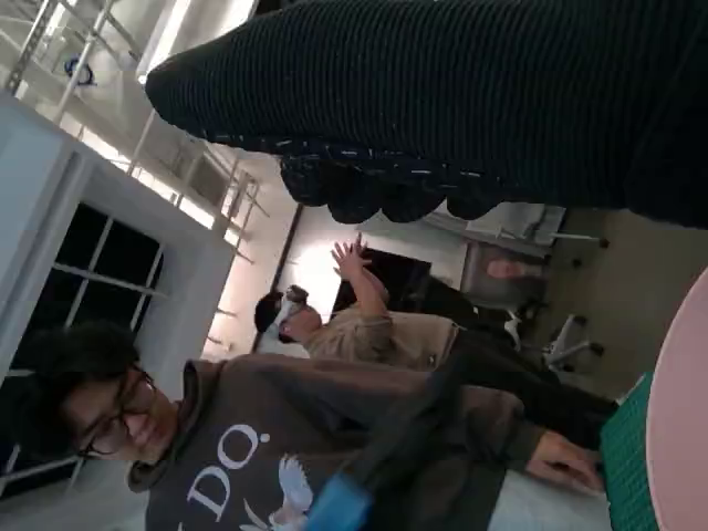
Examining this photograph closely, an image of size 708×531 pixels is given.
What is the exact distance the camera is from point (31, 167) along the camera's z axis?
5.891 feet

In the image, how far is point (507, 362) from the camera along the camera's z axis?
5.445 ft

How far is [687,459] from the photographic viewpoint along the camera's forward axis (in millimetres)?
259

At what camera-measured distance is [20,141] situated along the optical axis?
1817 mm

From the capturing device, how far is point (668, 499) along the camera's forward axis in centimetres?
25.5

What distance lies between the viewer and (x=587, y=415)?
1.597 meters

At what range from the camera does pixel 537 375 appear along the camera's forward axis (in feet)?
5.483

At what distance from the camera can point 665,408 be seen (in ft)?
0.890

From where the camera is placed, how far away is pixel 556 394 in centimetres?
161.9
